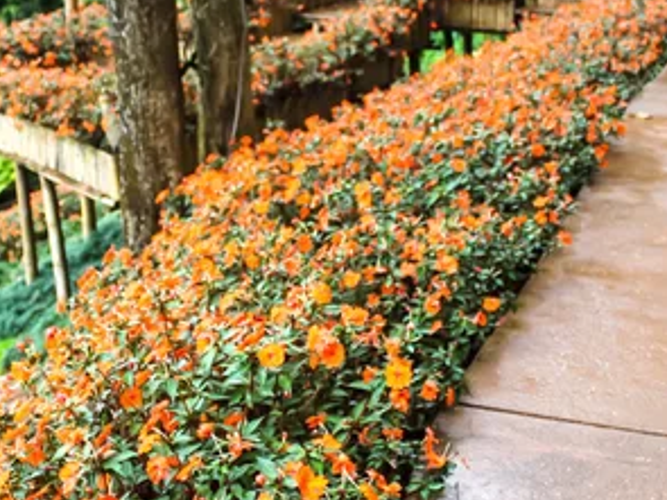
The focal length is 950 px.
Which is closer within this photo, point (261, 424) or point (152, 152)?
point (261, 424)

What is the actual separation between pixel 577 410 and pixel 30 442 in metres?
1.92

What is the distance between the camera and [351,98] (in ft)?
31.8

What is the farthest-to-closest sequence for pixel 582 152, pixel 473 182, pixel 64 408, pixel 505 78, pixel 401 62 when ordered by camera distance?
pixel 401 62
pixel 505 78
pixel 582 152
pixel 473 182
pixel 64 408

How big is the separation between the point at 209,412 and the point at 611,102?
16.7ft

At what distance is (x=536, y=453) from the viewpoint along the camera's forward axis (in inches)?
125

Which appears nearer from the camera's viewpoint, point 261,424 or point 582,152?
point 261,424

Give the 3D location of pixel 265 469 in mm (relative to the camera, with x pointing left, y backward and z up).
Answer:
(165, -2293, -534)

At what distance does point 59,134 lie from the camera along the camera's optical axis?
7.39m

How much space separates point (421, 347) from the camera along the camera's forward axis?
3.36 m

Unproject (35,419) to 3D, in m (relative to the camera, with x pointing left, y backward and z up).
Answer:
(0.85, -2.63, -0.49)

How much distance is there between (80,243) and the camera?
10.5m

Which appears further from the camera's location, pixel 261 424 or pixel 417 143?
pixel 417 143

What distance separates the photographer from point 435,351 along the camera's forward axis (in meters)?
3.35

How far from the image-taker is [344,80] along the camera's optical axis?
928cm

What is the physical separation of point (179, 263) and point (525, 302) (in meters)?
1.54

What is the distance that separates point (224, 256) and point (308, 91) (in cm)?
499

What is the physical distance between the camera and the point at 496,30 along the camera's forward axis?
1339 cm

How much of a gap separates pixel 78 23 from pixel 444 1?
542 centimetres

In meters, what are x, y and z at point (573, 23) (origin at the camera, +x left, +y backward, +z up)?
(-2.25, -9.52, 2.15)

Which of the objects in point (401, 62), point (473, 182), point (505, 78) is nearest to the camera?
point (473, 182)

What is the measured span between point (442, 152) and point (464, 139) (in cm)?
17

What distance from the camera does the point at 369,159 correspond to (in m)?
5.13
